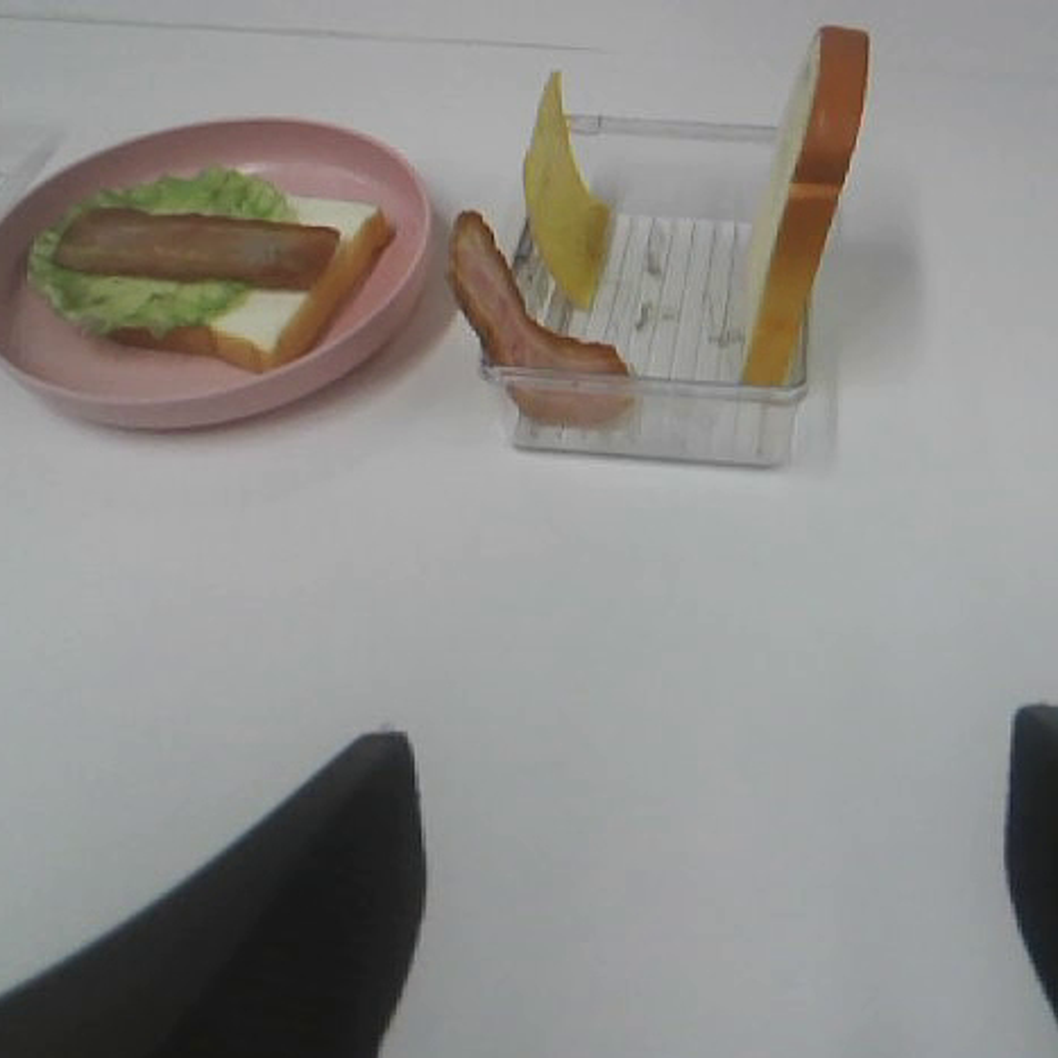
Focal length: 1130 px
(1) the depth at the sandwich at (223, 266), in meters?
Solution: ~0.511 meters
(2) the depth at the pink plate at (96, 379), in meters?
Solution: ~0.496 meters
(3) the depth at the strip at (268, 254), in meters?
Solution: ~0.516 meters
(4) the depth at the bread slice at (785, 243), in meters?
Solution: ~0.439 meters
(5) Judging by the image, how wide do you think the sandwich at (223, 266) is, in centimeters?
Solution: ~14.4 centimeters
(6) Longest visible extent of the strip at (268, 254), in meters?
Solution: ~0.124 meters
